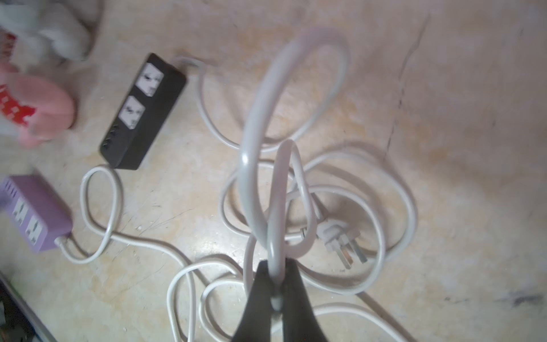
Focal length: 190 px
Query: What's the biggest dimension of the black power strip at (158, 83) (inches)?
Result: It's 6.2 inches long.
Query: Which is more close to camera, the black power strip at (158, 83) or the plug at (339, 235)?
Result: The plug is the nearer one.
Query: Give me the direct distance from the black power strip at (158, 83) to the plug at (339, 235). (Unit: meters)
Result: It's about 0.286 meters.
